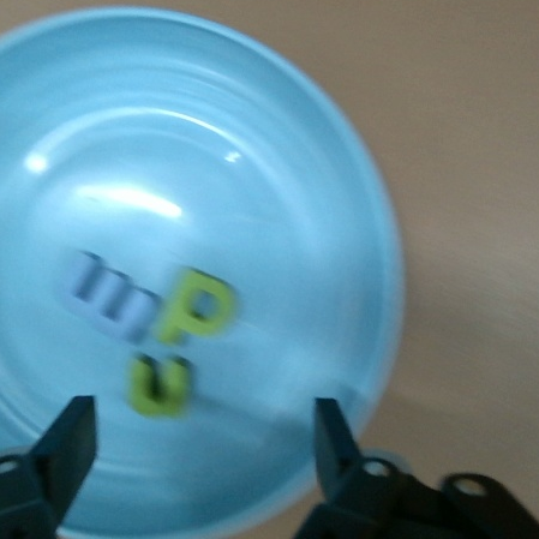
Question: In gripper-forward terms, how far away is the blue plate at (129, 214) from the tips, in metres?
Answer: 0.030m ahead.

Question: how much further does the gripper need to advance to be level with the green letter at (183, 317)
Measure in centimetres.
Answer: Approx. 2.4cm.

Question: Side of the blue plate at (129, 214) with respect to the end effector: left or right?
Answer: left

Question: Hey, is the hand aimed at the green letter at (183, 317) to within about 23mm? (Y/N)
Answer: N

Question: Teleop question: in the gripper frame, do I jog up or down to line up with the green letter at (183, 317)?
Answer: The gripper should go up.

